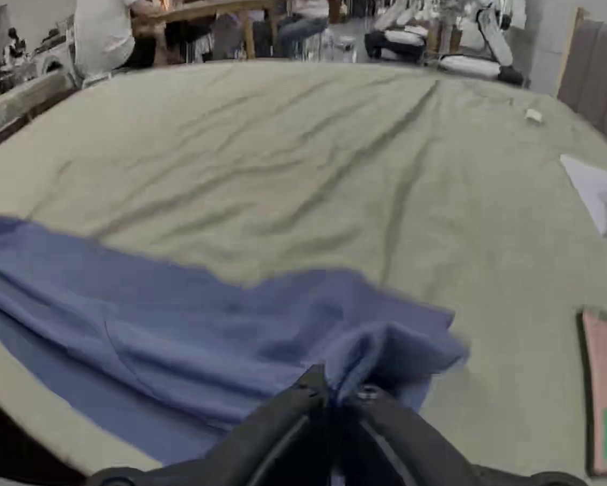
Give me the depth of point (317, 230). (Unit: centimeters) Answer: 28.9 centimeters
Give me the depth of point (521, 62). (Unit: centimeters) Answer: 201.8 centimeters
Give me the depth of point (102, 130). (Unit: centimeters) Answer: 55.0 centimeters
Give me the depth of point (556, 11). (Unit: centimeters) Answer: 152.0 centimeters
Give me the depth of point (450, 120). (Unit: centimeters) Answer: 48.4 centimeters
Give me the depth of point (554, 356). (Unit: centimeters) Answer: 17.3 centimeters
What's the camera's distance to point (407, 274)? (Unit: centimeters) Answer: 24.6 centimeters
